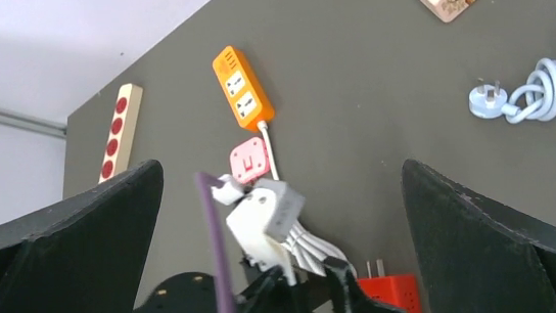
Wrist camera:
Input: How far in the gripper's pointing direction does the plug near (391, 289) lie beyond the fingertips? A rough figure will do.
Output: 4 centimetres
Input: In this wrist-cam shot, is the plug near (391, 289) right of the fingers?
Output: yes
